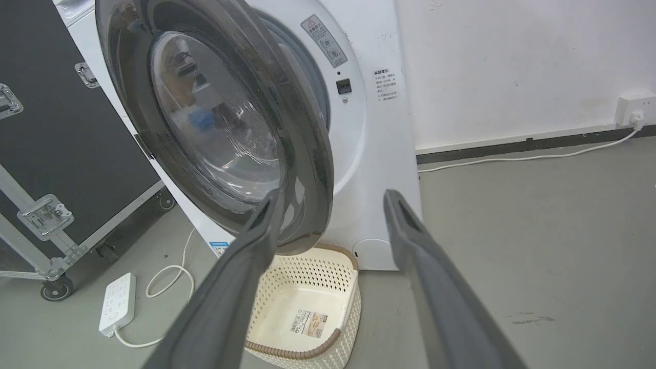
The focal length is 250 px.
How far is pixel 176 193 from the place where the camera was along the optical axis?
644mm

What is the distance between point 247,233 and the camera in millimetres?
87

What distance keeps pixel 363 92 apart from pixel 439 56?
0.563 m

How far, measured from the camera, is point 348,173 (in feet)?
1.602

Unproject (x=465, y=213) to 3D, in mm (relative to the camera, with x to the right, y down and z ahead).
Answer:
(416, 95, 741)

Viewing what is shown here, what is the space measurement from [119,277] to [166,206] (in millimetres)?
443

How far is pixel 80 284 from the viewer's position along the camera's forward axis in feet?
3.319

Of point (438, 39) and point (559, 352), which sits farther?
point (438, 39)

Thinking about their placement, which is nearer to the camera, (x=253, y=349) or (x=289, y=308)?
(x=253, y=349)

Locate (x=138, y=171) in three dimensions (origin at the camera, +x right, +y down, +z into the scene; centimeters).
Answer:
(-88.0, -5.1, 116.2)

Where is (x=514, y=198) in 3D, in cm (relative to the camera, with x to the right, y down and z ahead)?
(55.9, 4.7, 73.0)

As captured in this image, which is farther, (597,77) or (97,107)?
(97,107)

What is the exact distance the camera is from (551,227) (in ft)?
2.012

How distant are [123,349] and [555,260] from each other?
1135mm

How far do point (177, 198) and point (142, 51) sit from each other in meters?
0.367

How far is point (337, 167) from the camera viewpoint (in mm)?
497

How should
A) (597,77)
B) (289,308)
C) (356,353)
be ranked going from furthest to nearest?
(597,77), (289,308), (356,353)

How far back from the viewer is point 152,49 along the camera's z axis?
1.303ft

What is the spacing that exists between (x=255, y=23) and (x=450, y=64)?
785 mm

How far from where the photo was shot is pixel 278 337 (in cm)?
57.8

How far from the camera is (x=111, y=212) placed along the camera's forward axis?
3.381 feet

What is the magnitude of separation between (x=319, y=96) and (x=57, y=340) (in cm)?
116.1

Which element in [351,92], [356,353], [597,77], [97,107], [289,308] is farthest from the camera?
[97,107]
